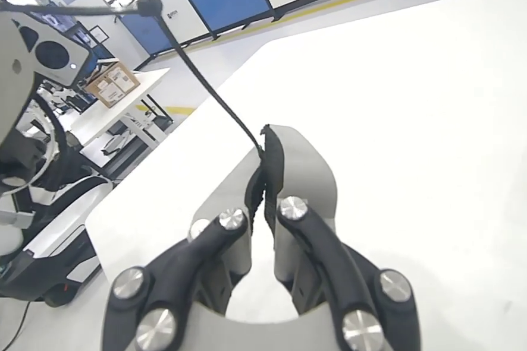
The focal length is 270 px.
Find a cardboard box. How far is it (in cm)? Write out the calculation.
Pixel: (115, 79)
Opposite edges: (100, 100), (126, 67)
Apparent span = sqrt((126 - 100)^2 + (100 - 67)^2) = 42 px
Real span: about 25.3 cm
Depth = focal length * real span / apparent span = 270 * 25.3 / 42 = 162.6 cm
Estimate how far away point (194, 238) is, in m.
0.078
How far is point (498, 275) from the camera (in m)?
0.156
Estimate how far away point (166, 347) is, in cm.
5.6
